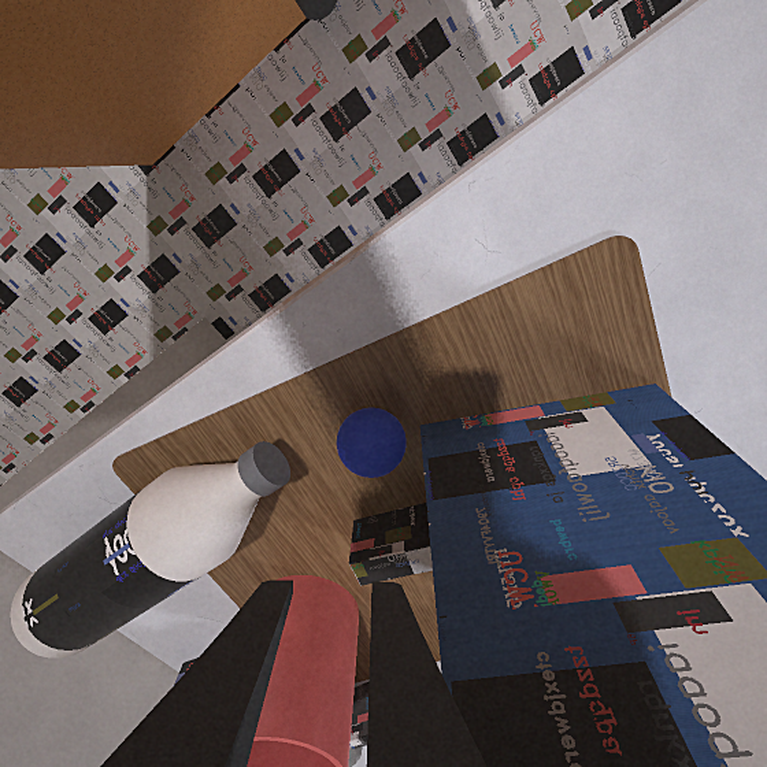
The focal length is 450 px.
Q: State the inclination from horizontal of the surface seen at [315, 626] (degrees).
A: 89°.
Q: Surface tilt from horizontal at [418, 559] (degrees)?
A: 0°.
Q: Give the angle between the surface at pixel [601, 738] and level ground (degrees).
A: 90°.
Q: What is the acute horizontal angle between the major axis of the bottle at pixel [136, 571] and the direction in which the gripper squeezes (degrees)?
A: 40°.
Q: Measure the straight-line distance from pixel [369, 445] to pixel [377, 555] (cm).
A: 8.8 cm.
